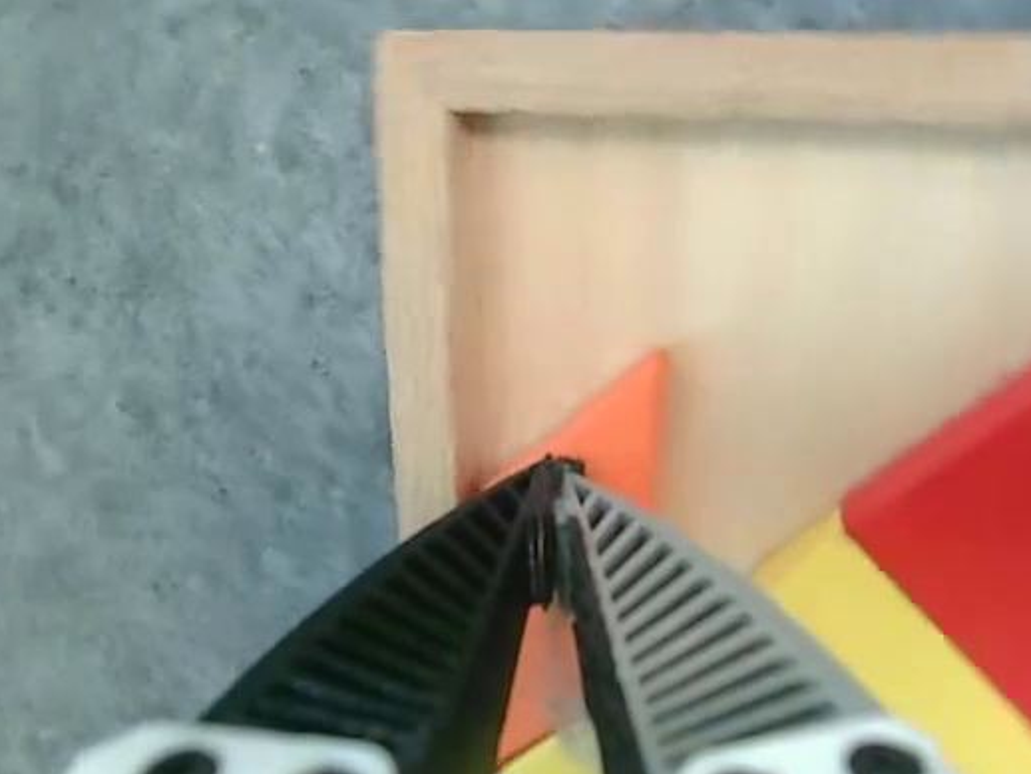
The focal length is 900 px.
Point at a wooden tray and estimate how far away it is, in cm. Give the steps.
Position in the image: (852, 227)
Edges: (801, 526), (805, 37)
Apparent span = √((805 − 801)² + (526 − 37)²) = 489 px
Physical span ≈ 6.4 cm
Distance from the camera = focal length × physical span ÷ apparent span = 900 × 6.4 ÷ 489 = 11.8 cm
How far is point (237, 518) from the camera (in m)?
0.150
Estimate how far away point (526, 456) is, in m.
0.131
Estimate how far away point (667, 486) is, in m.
0.128
